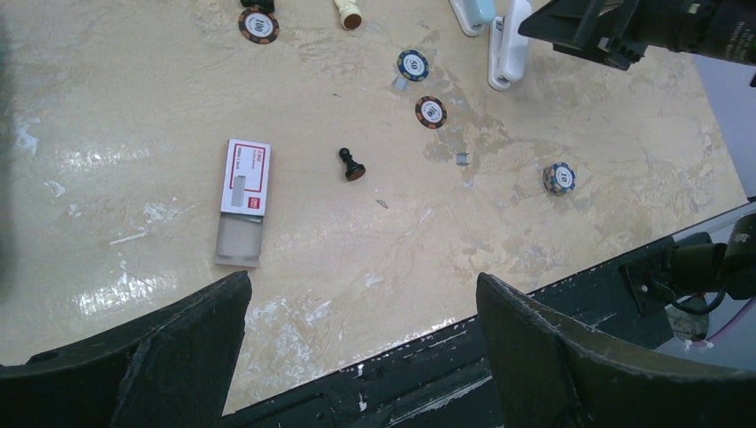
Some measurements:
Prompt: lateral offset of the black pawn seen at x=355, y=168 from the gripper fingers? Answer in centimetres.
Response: Left by 2.0 cm

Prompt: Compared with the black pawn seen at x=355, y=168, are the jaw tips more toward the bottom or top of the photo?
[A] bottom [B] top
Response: [A]

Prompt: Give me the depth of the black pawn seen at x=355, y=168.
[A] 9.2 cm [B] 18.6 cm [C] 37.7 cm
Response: [C]

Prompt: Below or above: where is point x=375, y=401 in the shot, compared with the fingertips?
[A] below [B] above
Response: [A]

